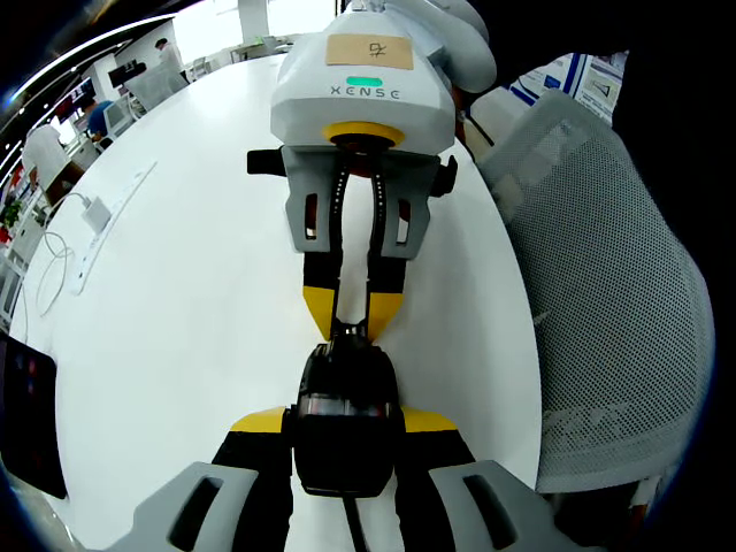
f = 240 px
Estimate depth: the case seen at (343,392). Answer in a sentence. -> The case seen at (343,392) sits about 3.4 in away.
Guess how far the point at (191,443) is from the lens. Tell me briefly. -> Looks like 5.4 in.
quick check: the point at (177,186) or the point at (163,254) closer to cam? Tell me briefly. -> Looks like the point at (163,254).
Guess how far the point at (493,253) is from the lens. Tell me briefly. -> Somewhere near 9.2 in.
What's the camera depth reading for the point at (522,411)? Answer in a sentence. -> It's roughly 6.3 in from the lens.
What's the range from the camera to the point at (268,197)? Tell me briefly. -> About 10.1 in from the camera.
